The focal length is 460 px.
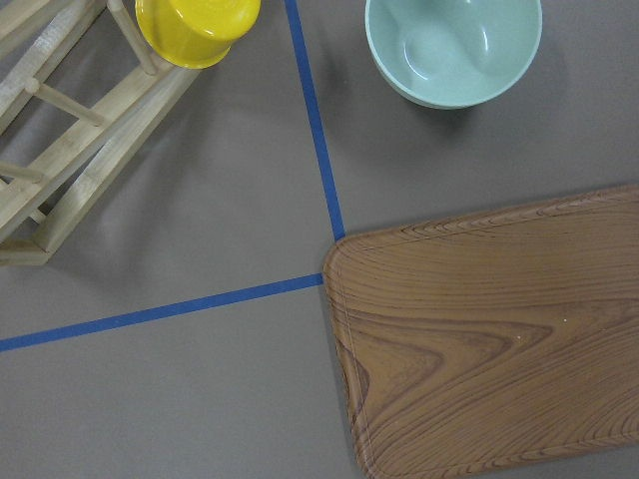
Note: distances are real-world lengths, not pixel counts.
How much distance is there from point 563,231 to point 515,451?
0.628 feet

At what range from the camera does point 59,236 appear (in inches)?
15.52

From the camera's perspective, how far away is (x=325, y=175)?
409 millimetres

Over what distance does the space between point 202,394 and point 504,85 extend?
35.5cm

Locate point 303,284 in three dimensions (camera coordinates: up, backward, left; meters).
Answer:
(-0.037, -0.406, 0.015)

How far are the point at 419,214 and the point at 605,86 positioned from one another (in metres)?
0.20

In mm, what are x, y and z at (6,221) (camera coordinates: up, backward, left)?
(15, -316, 214)

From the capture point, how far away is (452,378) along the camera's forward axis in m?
0.39

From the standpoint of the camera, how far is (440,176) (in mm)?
408

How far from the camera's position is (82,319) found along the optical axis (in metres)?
0.41

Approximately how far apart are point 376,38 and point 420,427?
321 mm

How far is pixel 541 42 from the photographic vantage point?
16.11 inches

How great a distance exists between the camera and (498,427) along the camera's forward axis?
15.43 inches

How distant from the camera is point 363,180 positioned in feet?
1.34

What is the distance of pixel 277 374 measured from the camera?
404 millimetres

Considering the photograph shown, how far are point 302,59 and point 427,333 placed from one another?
26.3 cm

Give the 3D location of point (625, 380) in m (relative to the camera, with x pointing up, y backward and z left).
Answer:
(-0.118, -0.393, -0.260)

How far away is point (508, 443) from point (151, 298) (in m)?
0.33
